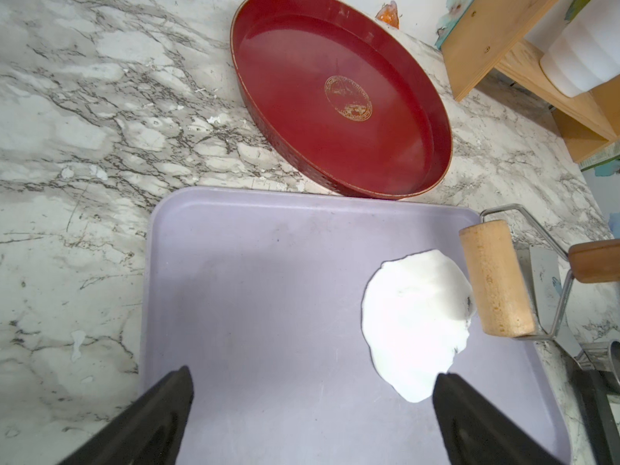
Q: What is the depth gap between the gripper fingertips and the dough, along the approach direction only (cm)? Tell me briefly.
A: 13.2 cm ahead.
Q: I need to know whether the roller is less than 9 cm from the hand's fingertips.
A: no
Q: Where is the dough left-right relative to the gripper fingers, and how far (cm)? Tell me briefly.
A: About 10.3 cm right, I think.
